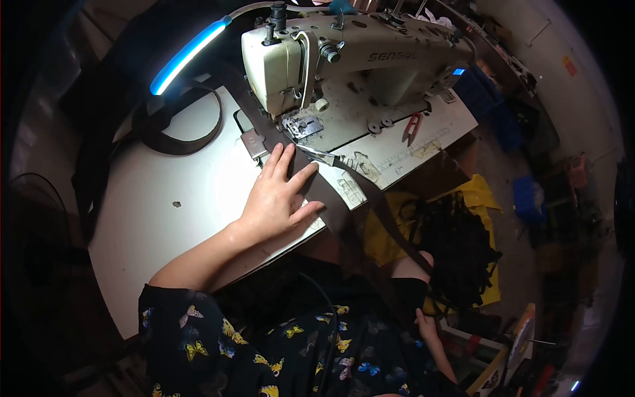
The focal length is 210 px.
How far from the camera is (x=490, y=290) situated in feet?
3.909

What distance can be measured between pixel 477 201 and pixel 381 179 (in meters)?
1.486

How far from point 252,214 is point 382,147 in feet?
0.967

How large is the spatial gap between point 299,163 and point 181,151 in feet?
0.754

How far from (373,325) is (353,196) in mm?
237

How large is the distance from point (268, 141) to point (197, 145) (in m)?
0.138

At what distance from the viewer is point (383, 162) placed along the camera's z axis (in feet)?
1.314

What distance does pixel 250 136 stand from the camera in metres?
0.356

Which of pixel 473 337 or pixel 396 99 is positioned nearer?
pixel 396 99

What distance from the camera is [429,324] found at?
48.1 centimetres

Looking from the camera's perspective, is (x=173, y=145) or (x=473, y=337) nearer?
(x=173, y=145)

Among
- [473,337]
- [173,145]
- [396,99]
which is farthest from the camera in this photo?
[473,337]

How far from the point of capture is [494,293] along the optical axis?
1199 mm

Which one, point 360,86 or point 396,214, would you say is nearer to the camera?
point 360,86

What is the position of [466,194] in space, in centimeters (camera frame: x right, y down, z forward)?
(114.7, -10.7, 130.0)

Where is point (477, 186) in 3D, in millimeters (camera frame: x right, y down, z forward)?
(1368, -184, 1384)

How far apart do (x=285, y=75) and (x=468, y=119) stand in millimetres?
613

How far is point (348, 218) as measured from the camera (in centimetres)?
36.7

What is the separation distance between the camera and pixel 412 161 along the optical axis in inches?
16.21

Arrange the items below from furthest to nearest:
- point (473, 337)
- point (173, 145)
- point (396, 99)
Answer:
1. point (473, 337)
2. point (396, 99)
3. point (173, 145)

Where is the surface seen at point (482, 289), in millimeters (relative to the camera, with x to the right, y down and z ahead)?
(1341, 670, 1182)

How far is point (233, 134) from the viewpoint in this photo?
0.361 meters

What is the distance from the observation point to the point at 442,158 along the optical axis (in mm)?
830
